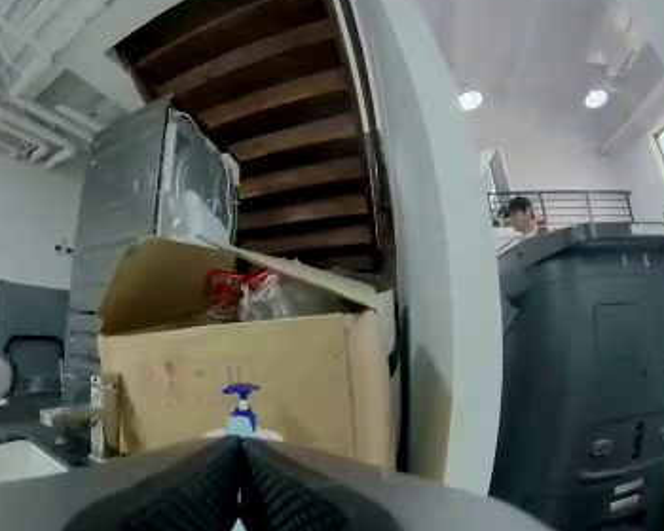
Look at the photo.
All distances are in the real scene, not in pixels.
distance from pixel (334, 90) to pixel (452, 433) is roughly 160.9cm
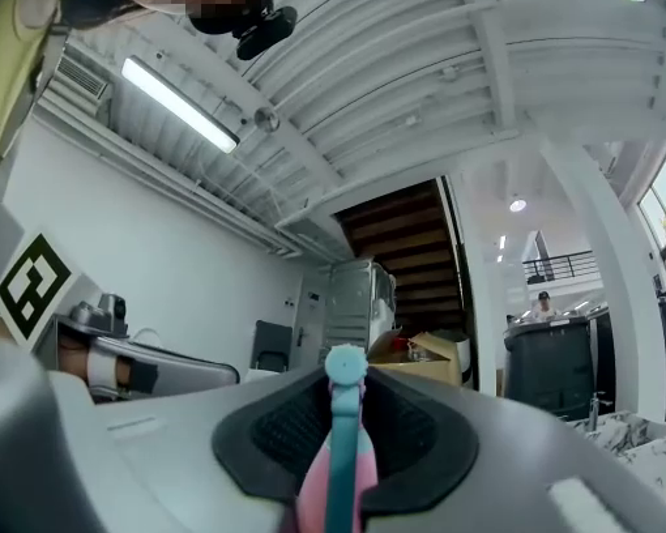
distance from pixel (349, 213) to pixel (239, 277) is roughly 173.8cm
